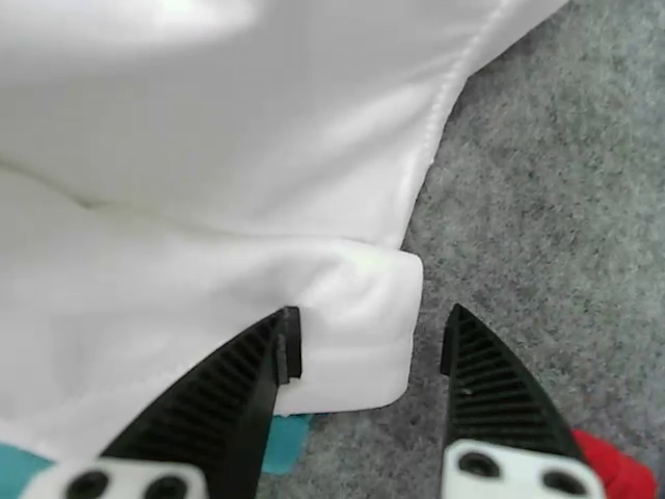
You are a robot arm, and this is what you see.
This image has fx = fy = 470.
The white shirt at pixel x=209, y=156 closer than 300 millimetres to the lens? yes
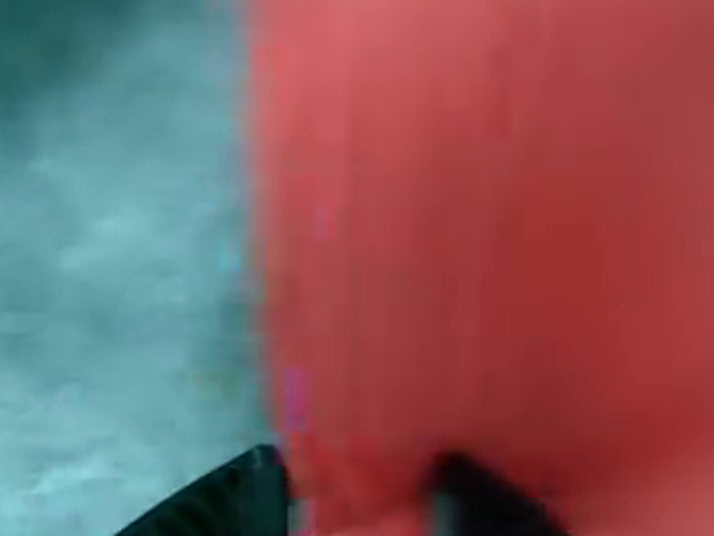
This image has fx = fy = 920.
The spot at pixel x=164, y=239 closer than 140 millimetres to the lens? yes
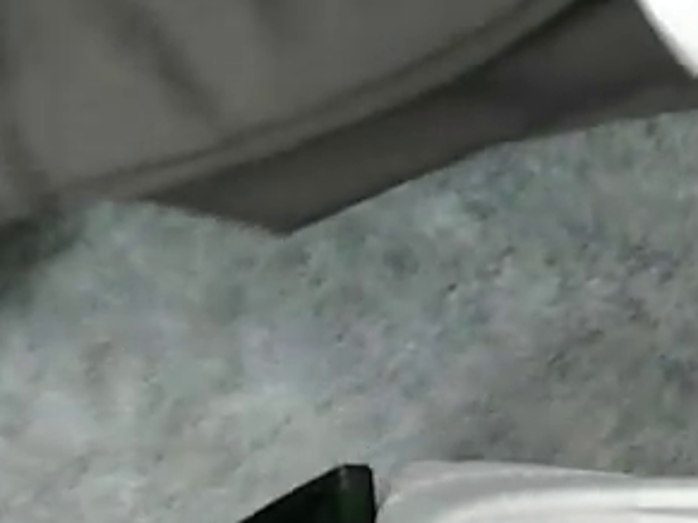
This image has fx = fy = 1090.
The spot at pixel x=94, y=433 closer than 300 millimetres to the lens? yes
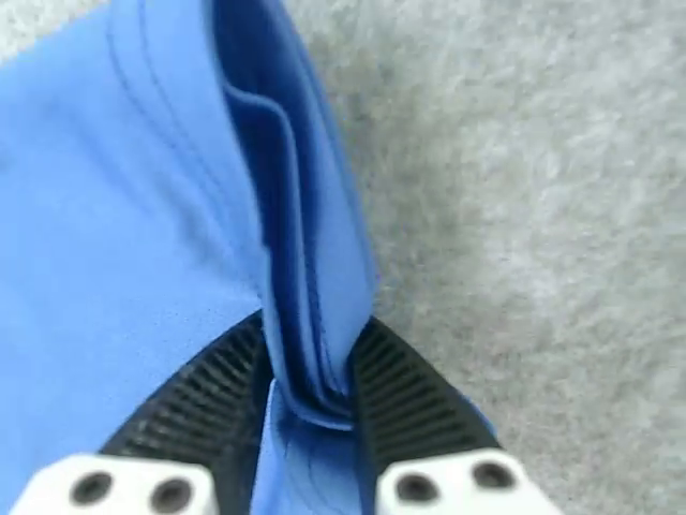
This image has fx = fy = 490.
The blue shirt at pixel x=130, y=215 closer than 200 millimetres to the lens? yes
